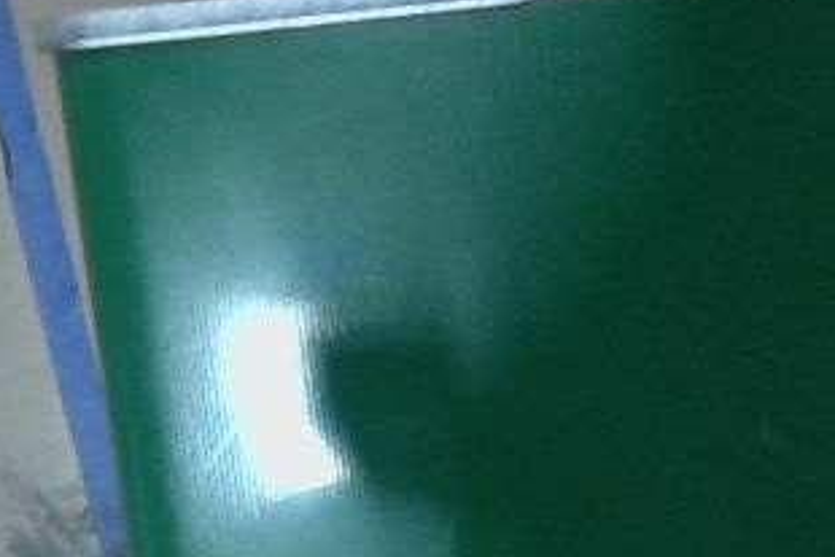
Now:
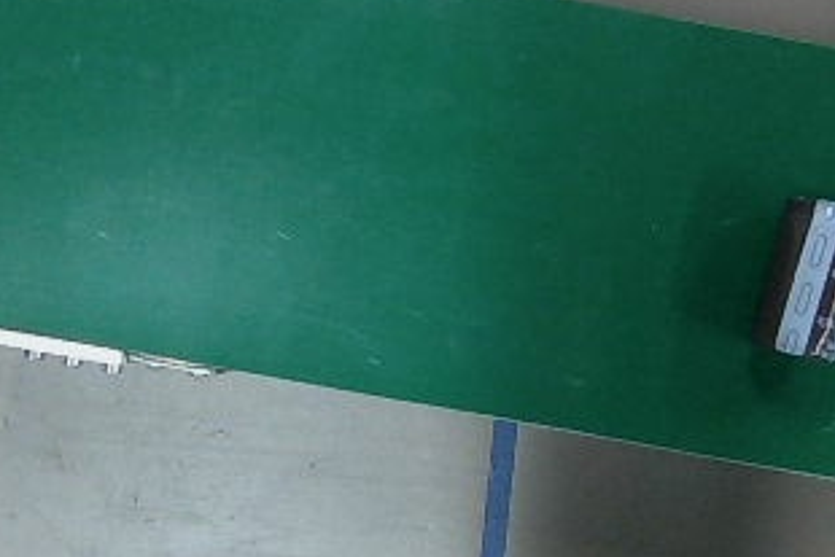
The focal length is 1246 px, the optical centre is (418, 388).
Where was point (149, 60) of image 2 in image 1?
[509, 297]
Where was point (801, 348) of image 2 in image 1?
out of view
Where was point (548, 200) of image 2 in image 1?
out of view
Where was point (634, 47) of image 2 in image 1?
out of view
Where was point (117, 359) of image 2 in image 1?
out of view
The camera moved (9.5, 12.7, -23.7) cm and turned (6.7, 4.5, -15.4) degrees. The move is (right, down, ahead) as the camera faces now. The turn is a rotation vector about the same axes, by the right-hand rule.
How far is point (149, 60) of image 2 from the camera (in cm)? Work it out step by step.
Match in image 1: (509, 297)
Lens distortion: small
Corrected for the turn = (509, 297) rotated by (-6.7, -4.5, 15.4) degrees = (413, 456)
Disparity in y = 456 - 60 = 396 px
Pixels from centre = 456 - 388 = 68 px
Depth = (focal length × move down - pixels from centre × move ahead) / disparity = (1246 × 12.7 - 68 × (-23.7)) / 396 = (15824.2 - (-1611.6)) / 396 = 17435.8 / 396 = 44.0 cm
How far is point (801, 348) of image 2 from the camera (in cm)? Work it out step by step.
Match in image 1: out of view, so can't triangulate
Depth ≈ 42.7 cm
